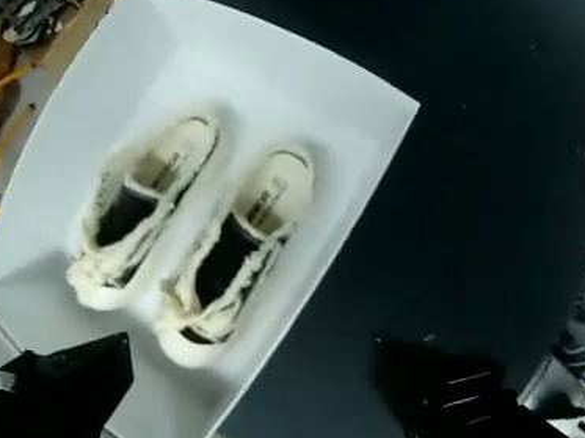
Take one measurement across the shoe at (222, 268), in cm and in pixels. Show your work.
Actual size ~ 25.4 cm
Opposite edges: (170, 357), (294, 147)
Size in the image = sqrt((294 - 170)**2 + (357 - 147)**2) = 244 px
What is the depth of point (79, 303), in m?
0.39
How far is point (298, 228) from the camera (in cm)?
35.9
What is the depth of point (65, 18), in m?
1.22
